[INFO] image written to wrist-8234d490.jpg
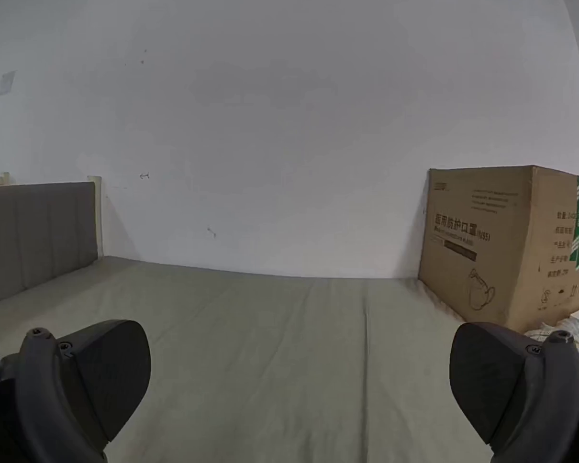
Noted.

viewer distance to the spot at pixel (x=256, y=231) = 112.9 centimeters.
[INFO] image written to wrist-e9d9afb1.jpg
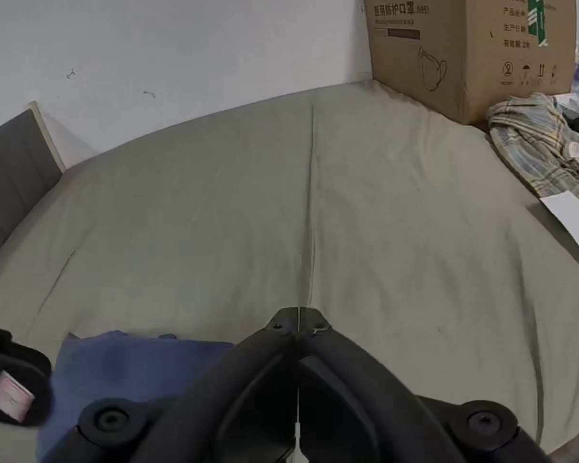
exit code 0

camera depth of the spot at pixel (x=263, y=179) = 50.5 centimeters.
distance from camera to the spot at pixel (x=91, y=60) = 76.3 centimeters.
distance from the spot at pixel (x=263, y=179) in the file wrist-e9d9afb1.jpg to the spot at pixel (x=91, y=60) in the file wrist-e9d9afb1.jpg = 100.0 centimeters.
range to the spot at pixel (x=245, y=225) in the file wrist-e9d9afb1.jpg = 41.6 centimeters.
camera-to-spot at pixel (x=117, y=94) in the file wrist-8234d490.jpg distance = 102.5 centimeters.
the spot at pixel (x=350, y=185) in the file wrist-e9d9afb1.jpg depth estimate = 43.6 centimeters.
